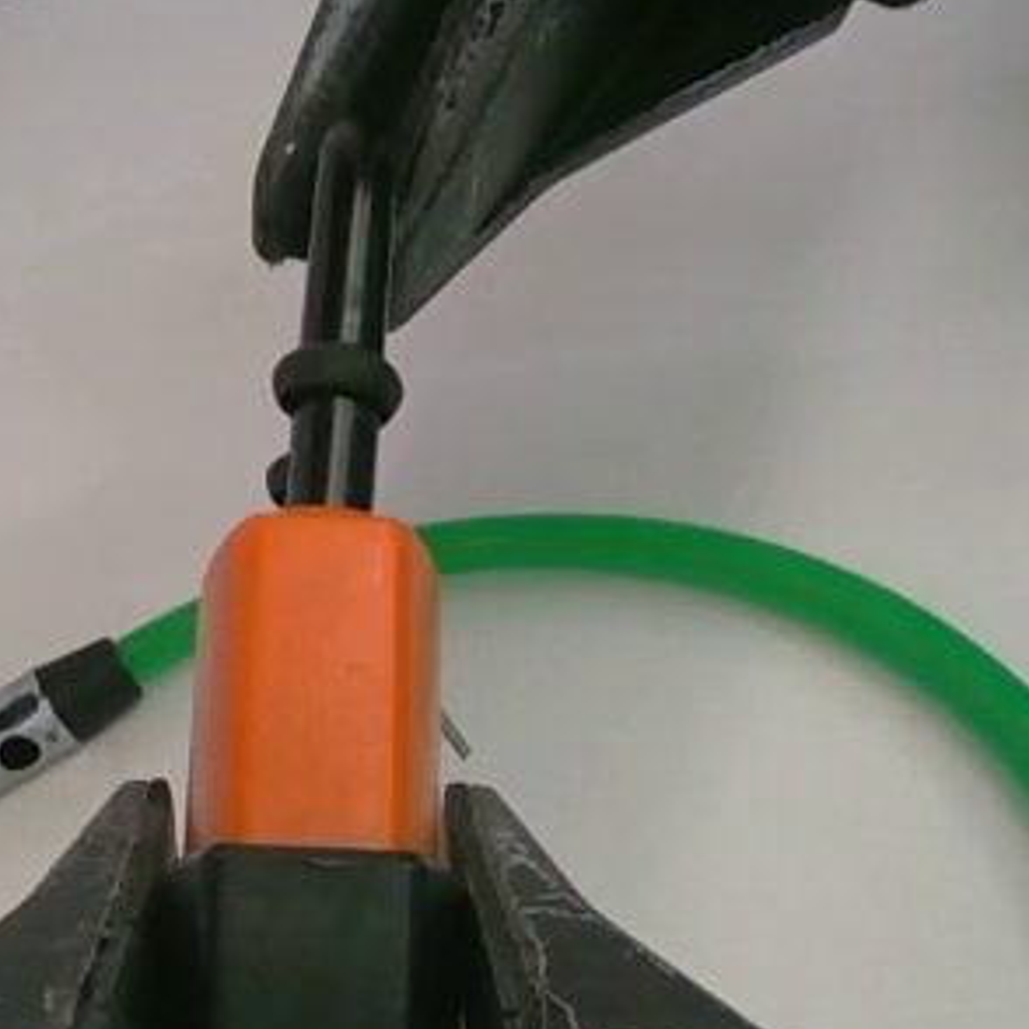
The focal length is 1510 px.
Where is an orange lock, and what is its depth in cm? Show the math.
Position in the image: (316, 670)
Edge pixels: (315, 505), (315, 845)
Apparent span = 845 - 505 = 340 px
True span: about 2.6 cm
Distance from the camera = focal length * true span / apparent span = 1510 * 2.6 / 340 = 11.5 cm
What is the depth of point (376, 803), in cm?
10.7
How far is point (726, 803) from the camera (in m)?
0.289
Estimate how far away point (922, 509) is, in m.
0.321
